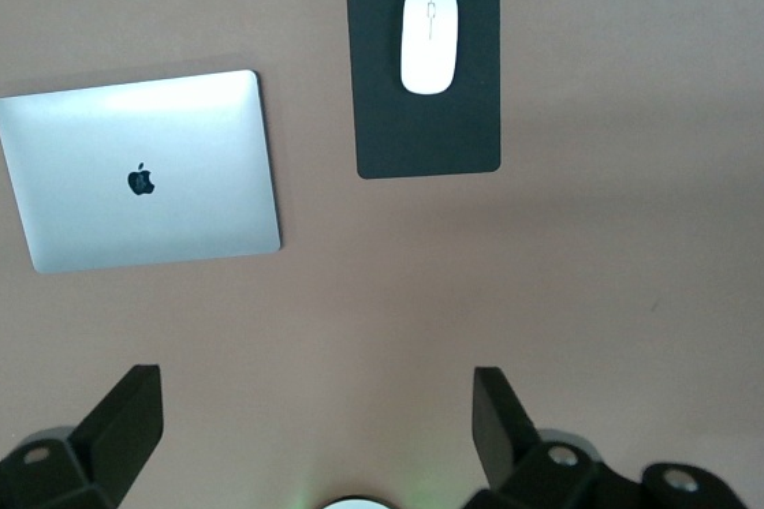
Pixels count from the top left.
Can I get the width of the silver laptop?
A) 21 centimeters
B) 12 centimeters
A
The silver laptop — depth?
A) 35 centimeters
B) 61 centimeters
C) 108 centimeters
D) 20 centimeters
B
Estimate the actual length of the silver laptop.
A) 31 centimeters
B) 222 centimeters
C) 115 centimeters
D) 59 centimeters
A
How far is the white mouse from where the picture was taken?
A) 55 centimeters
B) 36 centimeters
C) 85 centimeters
A
